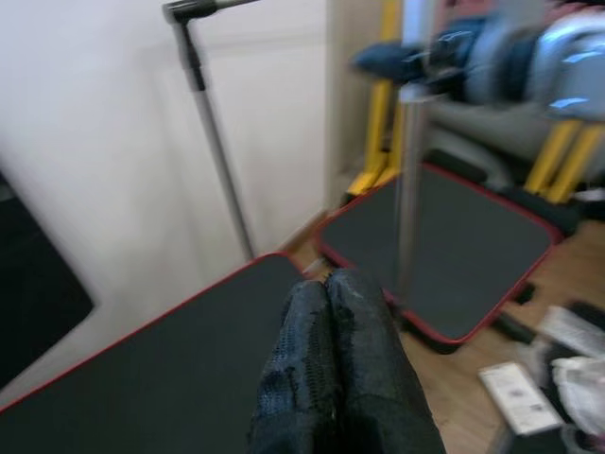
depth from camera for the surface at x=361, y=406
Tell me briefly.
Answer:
Estimated at 60 mm.
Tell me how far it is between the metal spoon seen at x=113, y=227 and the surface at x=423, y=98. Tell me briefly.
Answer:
I'd need a view that shows the metal spoon, and this one doesn't.
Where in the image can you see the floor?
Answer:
x=456, y=386
